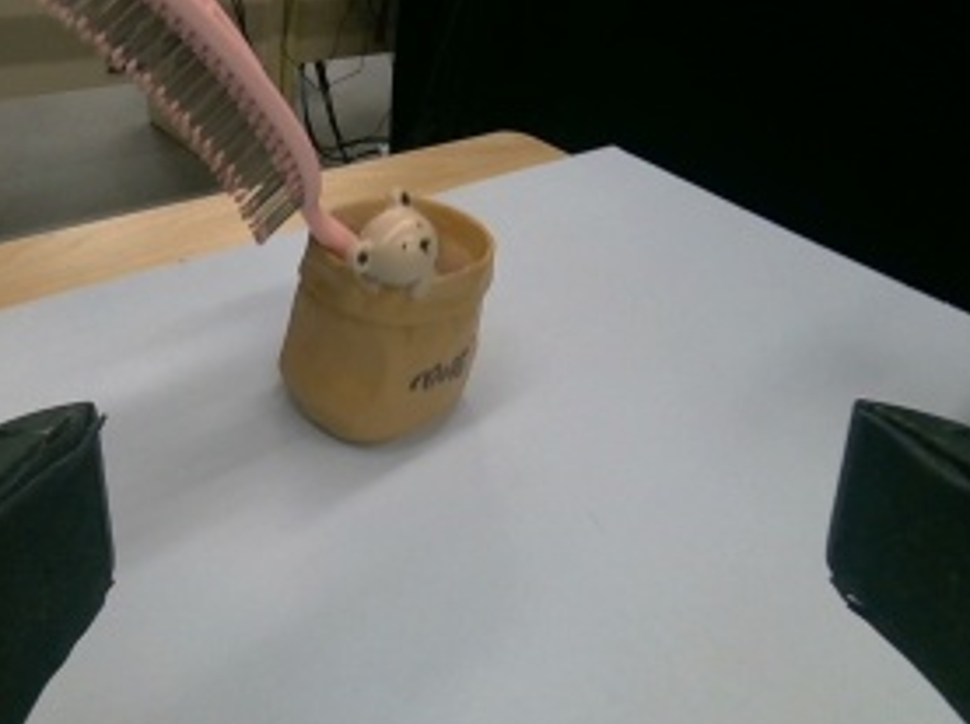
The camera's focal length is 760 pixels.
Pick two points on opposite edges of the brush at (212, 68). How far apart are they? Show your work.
Real size ≈ 3.1 cm
Edges: (165, 114), (242, 39)
Apparent size = √((242 − 165)² + (114 − 39)²) = 107 px
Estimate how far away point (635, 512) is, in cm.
30.8
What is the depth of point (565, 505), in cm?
30.5
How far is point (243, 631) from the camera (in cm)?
24.3
